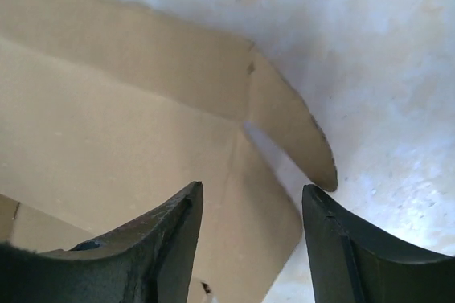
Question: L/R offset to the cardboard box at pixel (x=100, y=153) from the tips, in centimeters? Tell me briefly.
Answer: Around 14.7 cm to the left.

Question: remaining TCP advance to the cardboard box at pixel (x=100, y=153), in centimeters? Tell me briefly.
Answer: Around 11.3 cm to go.

